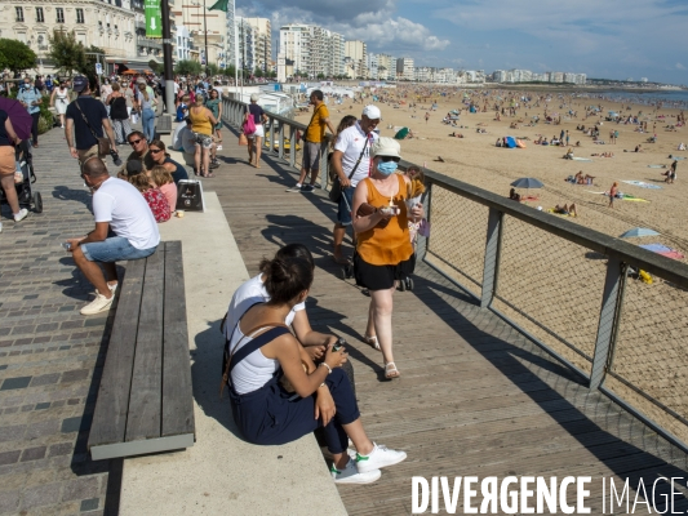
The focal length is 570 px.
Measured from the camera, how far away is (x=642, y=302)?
8.79 meters

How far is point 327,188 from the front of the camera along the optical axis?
32.1ft

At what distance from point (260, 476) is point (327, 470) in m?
0.30

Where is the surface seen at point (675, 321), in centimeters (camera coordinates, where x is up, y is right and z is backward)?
(-89, 464, -791)

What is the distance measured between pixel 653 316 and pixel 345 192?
5171 mm

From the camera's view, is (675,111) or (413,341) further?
(675,111)

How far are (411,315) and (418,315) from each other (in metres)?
0.07

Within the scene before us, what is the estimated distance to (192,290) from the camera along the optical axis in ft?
15.5

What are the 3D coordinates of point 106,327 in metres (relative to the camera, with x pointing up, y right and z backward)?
(-0.55, -1.88, -4.60)

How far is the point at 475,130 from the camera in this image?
142ft

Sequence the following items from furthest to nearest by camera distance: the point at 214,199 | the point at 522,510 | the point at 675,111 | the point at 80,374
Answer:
the point at 675,111 > the point at 214,199 > the point at 80,374 > the point at 522,510

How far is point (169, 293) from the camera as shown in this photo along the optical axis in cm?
399

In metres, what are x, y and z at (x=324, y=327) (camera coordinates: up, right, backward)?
(-0.55, -0.15, -4.56)

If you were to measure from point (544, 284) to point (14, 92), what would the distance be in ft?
89.4

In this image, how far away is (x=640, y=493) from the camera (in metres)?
2.76

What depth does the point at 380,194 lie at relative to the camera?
373 cm

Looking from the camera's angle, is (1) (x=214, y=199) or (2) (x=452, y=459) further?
(1) (x=214, y=199)

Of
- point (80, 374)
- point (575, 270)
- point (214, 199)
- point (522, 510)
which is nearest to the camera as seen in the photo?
point (522, 510)

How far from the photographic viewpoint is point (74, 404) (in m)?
3.54

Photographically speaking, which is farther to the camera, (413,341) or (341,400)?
(413,341)

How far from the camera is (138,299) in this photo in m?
3.90

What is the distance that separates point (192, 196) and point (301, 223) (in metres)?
1.41

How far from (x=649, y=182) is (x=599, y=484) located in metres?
21.9
